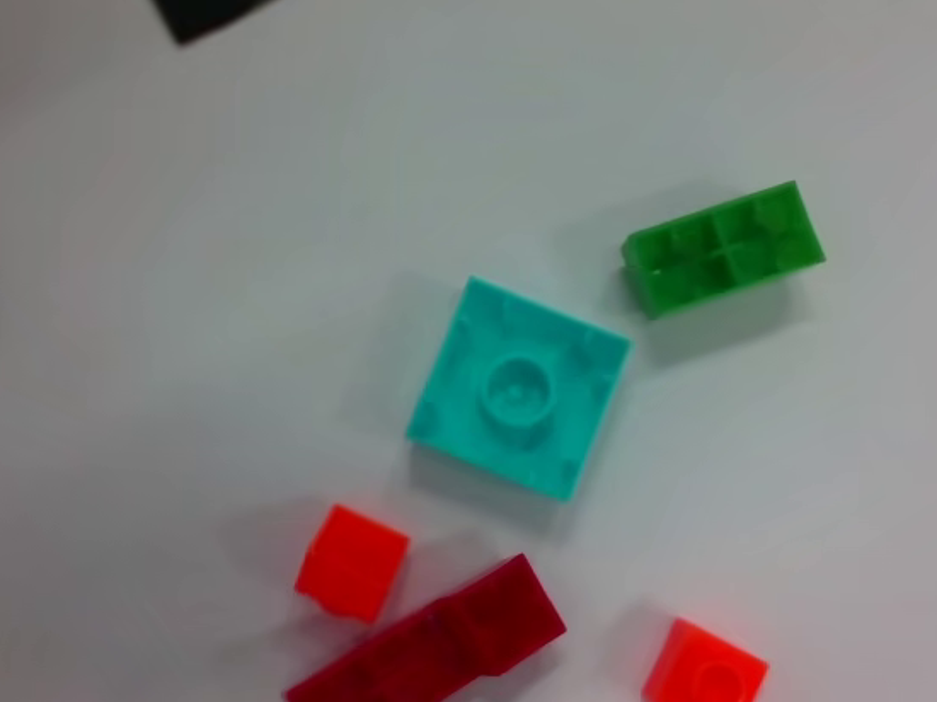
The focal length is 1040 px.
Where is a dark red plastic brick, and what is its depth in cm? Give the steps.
Location: (491, 624)
Edges: (401, 621), (446, 698)
Size in the image = √((446 − 401)² + (698 − 621)²) = 89 px
True size ≈ 1.5 cm
Depth = focal length × true size ÷ size in the image = 1040 × 1.5 ÷ 89 = 17.5 cm
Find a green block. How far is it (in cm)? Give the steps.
Location: (738, 244)
Edges: (630, 280), (810, 220)
Size in the image = √((810 − 630)² + (280 − 220)²) = 190 px
True size ≈ 3.3 cm
Depth = focal length × true size ÷ size in the image = 1040 × 3.3 ÷ 190 = 18.1 cm
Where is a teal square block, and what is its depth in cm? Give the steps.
Location: (518, 394)
Edges: (438, 357), (601, 423)
Size in the image = √((601 − 438)² + (423 − 357)²) = 176 px
True size ≈ 3.2 cm
Depth = focal length × true size ÷ size in the image = 1040 × 3.2 ÷ 176 = 18.9 cm
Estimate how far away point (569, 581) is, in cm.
19.2
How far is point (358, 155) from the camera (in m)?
0.202
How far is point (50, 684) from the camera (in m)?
0.190
